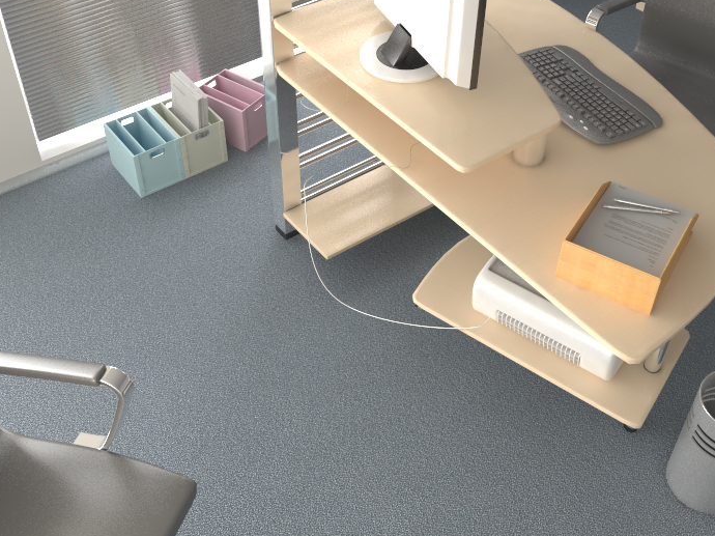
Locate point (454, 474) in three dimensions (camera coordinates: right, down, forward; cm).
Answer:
(27, 57, 260)

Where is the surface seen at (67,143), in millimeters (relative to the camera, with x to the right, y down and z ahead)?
(-1115, -479, 3538)

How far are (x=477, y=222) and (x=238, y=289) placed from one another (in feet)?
3.61

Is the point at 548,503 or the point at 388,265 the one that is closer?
the point at 548,503

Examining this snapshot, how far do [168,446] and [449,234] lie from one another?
1229 millimetres

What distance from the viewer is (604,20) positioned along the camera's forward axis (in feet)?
14.1

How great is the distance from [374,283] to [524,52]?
0.91 m

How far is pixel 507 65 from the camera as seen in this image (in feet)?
8.01

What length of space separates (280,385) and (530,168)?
1011 millimetres

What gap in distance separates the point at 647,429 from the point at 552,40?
3.96ft

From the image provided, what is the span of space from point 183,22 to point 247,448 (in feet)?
5.78

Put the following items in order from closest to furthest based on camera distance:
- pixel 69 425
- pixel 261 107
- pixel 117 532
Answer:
pixel 117 532
pixel 69 425
pixel 261 107

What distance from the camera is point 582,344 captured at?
2.41 m

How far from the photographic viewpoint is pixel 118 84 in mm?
3543

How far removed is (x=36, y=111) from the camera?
3.40m

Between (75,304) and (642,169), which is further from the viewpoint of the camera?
(75,304)

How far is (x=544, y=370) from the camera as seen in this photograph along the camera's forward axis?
2495mm

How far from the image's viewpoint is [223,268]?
3.15 m

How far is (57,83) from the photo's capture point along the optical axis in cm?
338

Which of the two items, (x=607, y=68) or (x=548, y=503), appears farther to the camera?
(x=607, y=68)

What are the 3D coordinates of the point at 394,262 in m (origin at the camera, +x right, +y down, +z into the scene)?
(0.13, -0.02, 3.17)

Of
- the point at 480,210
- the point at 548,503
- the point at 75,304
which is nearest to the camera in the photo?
the point at 480,210

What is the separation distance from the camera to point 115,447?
104 inches
